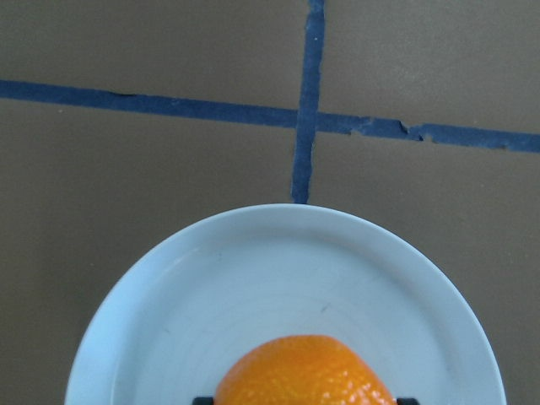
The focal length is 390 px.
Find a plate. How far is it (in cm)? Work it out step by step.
Location: (250, 276)
Edges: (102, 304), (467, 304)
Apparent size = 467 - 102 = 365 px
Actual size ≈ 16.1 cm
Distance from the camera = focal length * actual size / apparent size = 390 * 16.1 / 365 = 17.2 cm
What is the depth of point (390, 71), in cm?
20.2
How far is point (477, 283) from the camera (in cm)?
19.0
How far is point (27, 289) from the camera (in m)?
0.193
